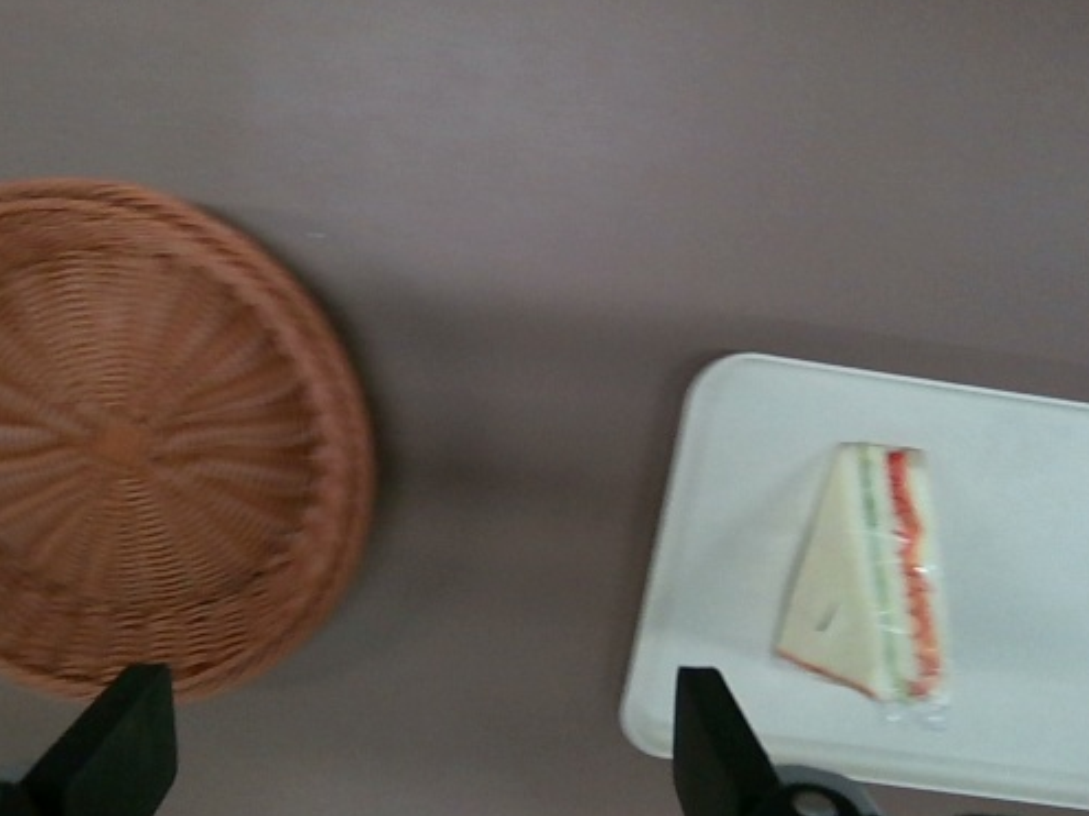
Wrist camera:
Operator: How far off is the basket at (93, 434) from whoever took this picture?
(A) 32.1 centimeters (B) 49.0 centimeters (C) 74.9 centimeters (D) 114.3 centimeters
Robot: (B)
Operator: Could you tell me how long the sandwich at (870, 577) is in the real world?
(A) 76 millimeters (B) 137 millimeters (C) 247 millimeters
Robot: (B)
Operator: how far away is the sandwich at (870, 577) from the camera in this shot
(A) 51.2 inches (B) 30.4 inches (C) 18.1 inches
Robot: (C)
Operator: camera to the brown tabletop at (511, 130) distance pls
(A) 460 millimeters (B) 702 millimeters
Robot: (A)
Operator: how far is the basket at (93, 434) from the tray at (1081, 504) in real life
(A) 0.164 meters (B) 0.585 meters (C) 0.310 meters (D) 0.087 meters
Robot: (B)
